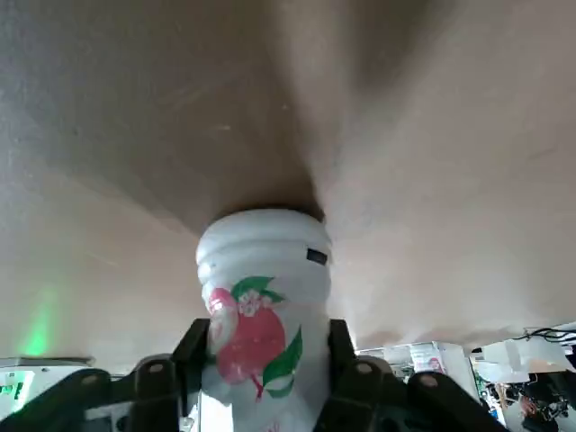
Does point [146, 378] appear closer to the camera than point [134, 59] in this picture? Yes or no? no
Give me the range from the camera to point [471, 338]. 0.792 m
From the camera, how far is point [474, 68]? 0.089 m
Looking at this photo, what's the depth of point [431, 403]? 0.090 m
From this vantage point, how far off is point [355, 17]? 0.075 m
